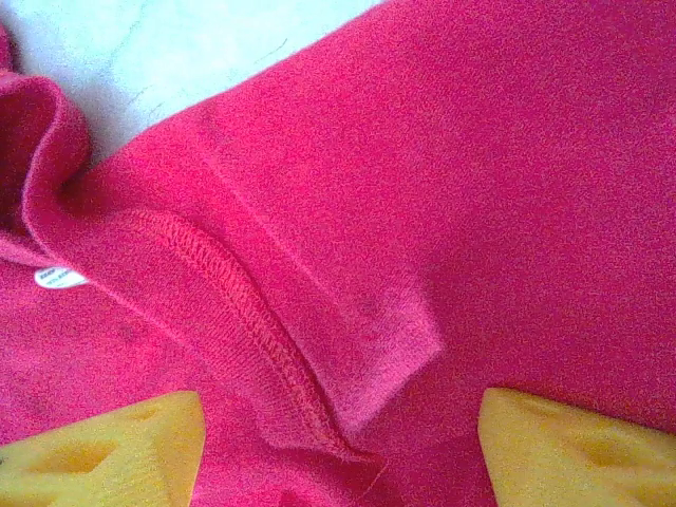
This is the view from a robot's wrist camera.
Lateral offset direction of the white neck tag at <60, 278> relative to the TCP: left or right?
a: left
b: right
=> a: left
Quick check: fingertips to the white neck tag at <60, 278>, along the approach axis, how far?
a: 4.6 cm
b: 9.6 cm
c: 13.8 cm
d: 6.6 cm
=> a: 4.6 cm
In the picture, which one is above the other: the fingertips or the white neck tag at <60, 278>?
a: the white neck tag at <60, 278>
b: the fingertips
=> a: the white neck tag at <60, 278>
